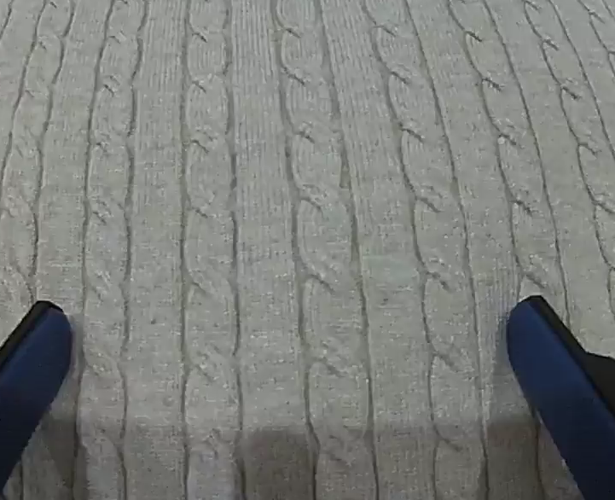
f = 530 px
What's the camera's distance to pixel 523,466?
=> Maybe 10.2 cm.
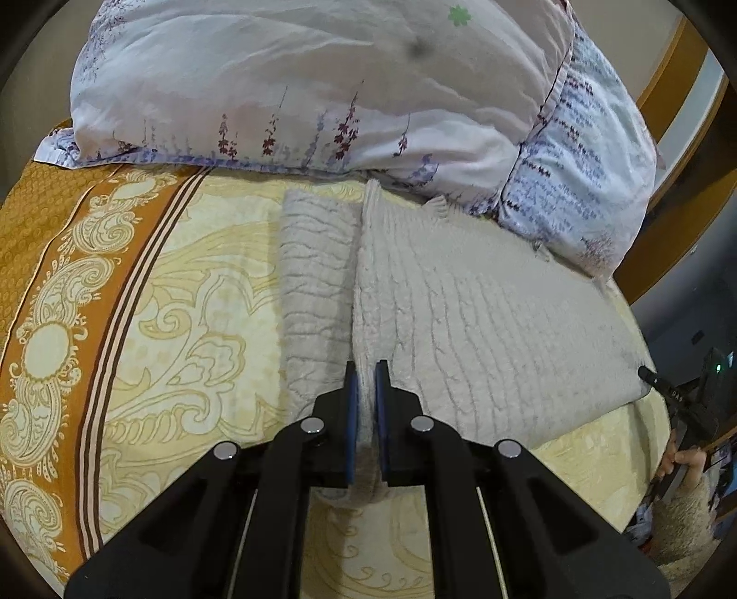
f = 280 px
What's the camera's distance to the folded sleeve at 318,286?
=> Maybe 15.4 cm.
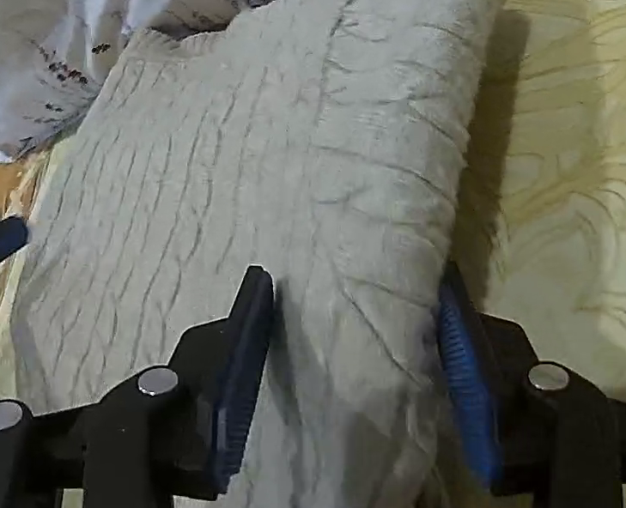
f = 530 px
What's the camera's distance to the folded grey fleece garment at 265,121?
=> Maybe 17.6 cm.
